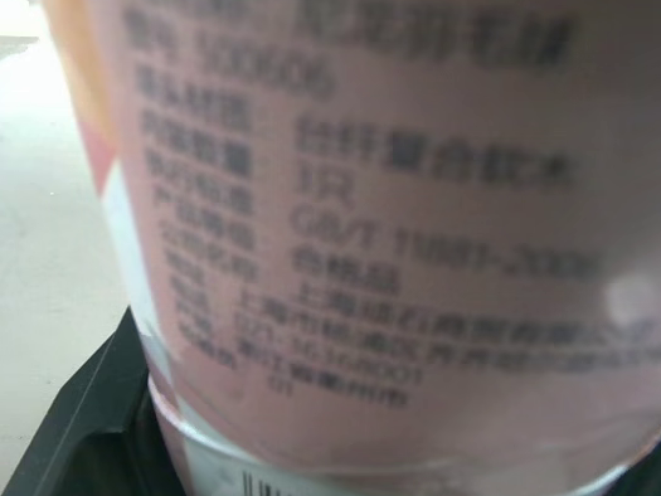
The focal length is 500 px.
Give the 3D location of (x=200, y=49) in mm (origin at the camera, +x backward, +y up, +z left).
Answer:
(-39, 16, 10)

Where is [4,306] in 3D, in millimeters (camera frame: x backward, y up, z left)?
(-120, -15, 82)

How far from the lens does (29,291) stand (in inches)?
4.93

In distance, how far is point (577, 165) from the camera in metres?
0.04

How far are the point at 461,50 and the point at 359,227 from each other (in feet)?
0.05

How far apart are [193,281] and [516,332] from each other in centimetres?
3.1

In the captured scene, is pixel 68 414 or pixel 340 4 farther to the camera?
pixel 68 414

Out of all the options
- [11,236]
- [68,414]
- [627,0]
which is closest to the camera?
[627,0]

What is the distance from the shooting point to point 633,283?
0.04 meters

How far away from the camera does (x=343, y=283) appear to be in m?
0.04

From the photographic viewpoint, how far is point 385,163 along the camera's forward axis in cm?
4.0

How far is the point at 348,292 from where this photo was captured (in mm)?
45

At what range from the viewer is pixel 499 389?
0.157 feet

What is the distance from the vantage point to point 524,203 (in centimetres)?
4.0

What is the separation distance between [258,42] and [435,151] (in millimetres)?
16

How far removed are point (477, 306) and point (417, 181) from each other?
1.3cm

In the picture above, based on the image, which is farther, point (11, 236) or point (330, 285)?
point (11, 236)

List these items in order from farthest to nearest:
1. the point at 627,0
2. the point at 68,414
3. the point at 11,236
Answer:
the point at 11,236
the point at 68,414
the point at 627,0

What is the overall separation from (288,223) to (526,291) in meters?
0.02

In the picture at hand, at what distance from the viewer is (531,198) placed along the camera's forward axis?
0.04 meters

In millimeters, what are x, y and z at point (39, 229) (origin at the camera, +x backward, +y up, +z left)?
(-146, 6, 88)

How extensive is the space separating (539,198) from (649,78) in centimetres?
1.1
